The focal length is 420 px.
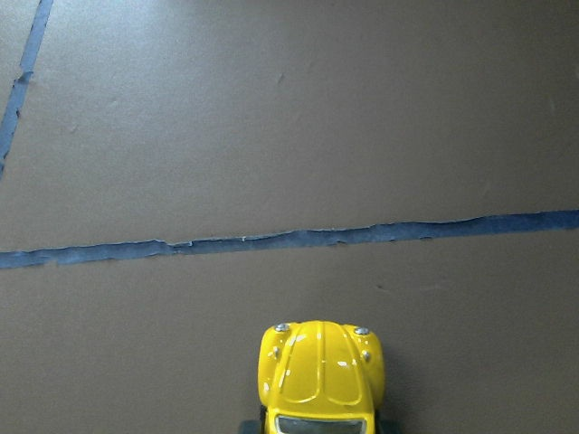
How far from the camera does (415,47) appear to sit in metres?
0.26

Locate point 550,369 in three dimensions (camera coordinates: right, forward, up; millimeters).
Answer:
(109, 175, -63)

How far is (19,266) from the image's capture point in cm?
21.0

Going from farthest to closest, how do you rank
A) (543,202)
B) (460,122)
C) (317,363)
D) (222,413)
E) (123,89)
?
1. (123,89)
2. (460,122)
3. (543,202)
4. (222,413)
5. (317,363)

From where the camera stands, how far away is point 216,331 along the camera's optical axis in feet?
0.62

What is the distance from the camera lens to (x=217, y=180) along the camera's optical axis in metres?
0.23

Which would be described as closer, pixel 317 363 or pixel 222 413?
pixel 317 363

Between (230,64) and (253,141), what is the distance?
63 millimetres

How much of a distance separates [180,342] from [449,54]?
22.5cm

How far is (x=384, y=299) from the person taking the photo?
192 millimetres

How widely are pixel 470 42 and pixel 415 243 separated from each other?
144mm

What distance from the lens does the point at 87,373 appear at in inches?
7.26

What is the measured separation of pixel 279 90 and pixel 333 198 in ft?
0.26

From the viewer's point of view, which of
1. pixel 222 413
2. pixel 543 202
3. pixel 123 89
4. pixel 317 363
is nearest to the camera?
pixel 317 363

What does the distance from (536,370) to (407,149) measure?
12.0 centimetres

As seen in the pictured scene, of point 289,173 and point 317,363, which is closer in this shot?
point 317,363

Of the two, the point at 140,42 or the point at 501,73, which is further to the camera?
the point at 140,42

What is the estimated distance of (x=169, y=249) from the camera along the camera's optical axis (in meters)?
0.21

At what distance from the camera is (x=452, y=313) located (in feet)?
0.61

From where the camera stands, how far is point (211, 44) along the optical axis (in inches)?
10.74

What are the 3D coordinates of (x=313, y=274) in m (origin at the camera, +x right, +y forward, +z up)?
(0.011, 0.199, -0.026)

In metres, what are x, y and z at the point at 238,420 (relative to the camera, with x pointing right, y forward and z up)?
(-0.021, 0.173, -0.083)

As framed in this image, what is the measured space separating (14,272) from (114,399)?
3.35 inches
